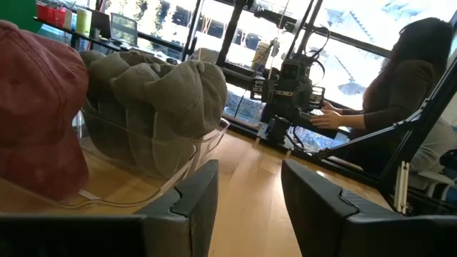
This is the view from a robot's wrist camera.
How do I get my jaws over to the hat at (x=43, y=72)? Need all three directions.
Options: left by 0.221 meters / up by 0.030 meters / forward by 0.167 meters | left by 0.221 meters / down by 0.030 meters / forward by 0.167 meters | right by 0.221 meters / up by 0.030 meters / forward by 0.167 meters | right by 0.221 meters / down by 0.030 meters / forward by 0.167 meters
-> left by 0.221 meters / up by 0.030 meters / forward by 0.167 meters
